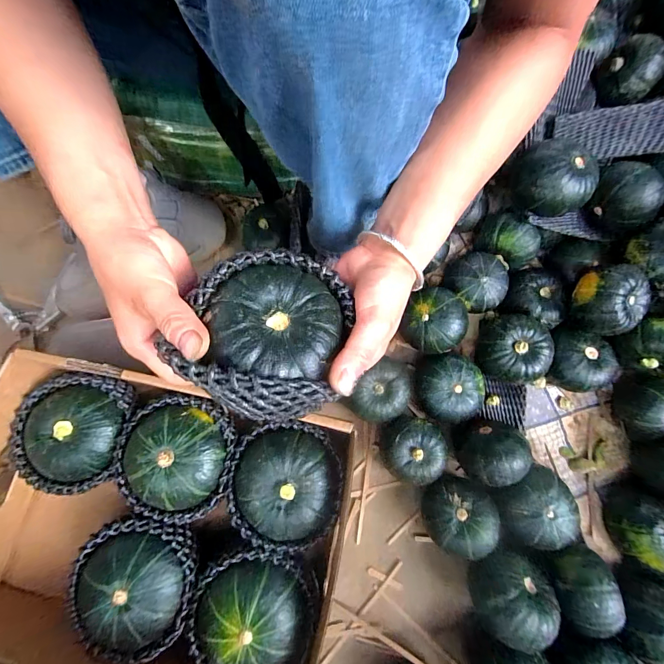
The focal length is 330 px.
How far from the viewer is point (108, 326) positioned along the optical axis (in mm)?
433

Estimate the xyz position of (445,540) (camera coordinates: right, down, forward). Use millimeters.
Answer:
(139, 255, 403)

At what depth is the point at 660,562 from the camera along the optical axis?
1.252 ft

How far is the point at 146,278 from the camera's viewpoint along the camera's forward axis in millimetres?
213

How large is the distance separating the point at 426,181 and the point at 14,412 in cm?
44.9

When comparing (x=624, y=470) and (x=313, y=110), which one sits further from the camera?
(x=624, y=470)

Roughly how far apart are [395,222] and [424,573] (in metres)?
0.455

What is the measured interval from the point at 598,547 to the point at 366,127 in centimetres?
57.1

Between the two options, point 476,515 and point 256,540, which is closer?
point 256,540

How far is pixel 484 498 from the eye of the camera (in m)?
0.414

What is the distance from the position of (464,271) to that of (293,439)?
32.7cm

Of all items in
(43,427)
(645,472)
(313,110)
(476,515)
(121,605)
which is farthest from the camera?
(645,472)

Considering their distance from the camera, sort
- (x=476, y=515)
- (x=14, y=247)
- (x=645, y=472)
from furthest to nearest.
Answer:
(x=14, y=247) → (x=645, y=472) → (x=476, y=515)

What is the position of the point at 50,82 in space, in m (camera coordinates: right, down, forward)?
(-0.189, -0.168, 0.222)

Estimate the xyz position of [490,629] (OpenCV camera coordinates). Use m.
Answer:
(0.175, 0.329, 0.365)

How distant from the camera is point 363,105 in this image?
16.0cm

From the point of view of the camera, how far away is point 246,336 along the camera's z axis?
20.5 cm

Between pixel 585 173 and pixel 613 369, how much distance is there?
25.5 cm

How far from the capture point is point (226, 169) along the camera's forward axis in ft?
1.595

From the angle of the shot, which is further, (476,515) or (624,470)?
(624,470)

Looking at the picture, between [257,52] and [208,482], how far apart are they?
1.077ft

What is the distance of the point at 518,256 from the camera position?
0.468 m

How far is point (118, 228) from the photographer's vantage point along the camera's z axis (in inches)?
8.63
